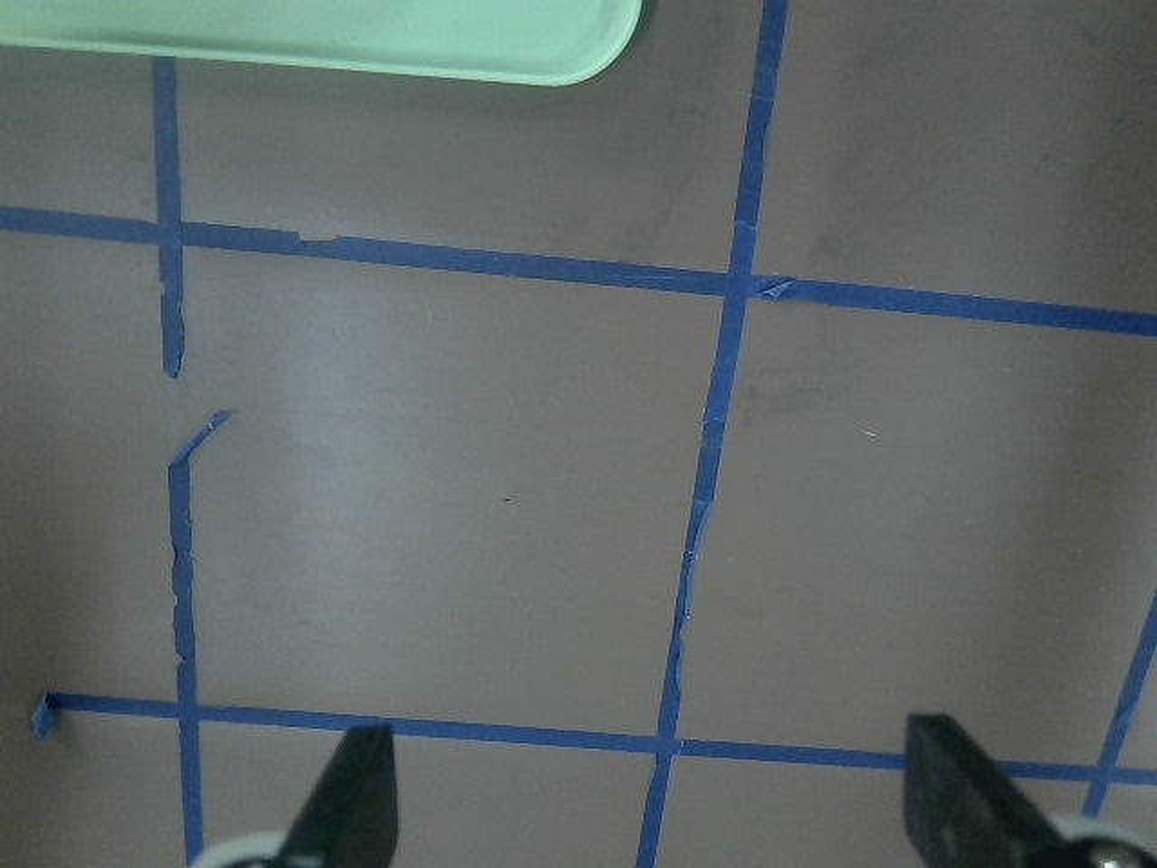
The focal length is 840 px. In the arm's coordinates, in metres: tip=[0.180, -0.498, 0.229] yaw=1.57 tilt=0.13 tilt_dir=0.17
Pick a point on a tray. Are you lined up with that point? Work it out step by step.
Tray: at (360, 38)
Where the gripper would land: (600, 446)
Error right in the picture ≈ -0.091 m
Error up in the picture ≈ 0.173 m
Picture right, in the arm's axes = (cos(yaw), sin(yaw)) = (cos(1.57), sin(1.57)) = (0.001, 1.000)
Picture up, in the arm's axes = (-sin(yaw), cos(yaw)) = (-1.000, 0.001)
Move = error right × picture right + error up × picture up = -0.091 × (0.001, 1.000) + 0.173 × (-1.000, 0.001) = (-0.173, -0.091) m
Goal = tip + move = (0.180, -0.498) + (-0.173, -0.091) = (0.007, -0.589) m
Distance to move = √((-0.173)² + (-0.091)²) = 0.195 m
Lined up (within 0.02 m)? 0.195 ≥ 0.02, so no
